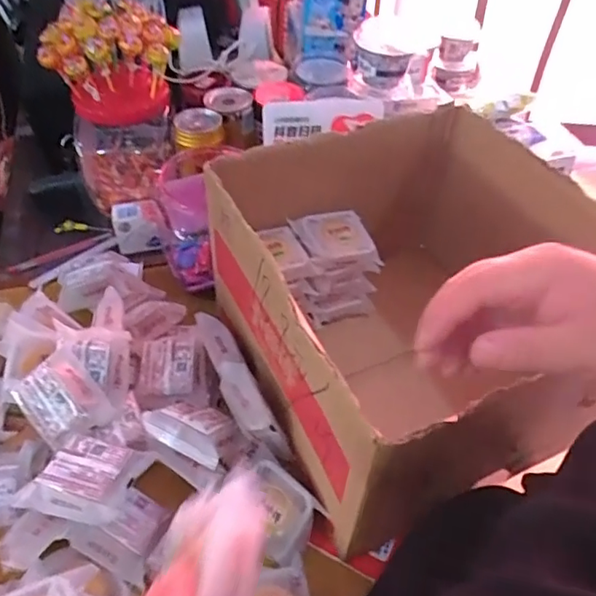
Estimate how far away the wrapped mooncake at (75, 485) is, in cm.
46.7
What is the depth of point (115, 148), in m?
0.695
